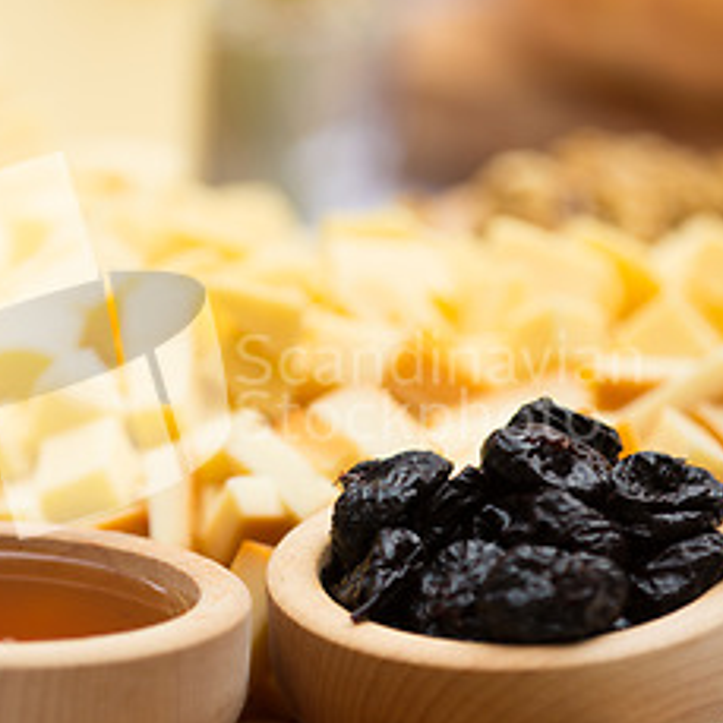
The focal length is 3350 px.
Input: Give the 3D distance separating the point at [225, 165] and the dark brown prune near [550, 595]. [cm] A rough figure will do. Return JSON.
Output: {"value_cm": 57}
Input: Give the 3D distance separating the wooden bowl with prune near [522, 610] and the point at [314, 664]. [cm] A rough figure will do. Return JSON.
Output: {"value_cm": 4}
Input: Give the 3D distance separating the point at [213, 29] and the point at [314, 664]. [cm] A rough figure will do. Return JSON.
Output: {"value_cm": 56}
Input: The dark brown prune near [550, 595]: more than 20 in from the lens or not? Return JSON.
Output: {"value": true}
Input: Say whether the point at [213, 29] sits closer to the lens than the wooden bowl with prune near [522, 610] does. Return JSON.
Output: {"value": false}
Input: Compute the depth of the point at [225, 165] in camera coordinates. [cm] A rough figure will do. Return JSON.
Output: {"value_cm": 118}
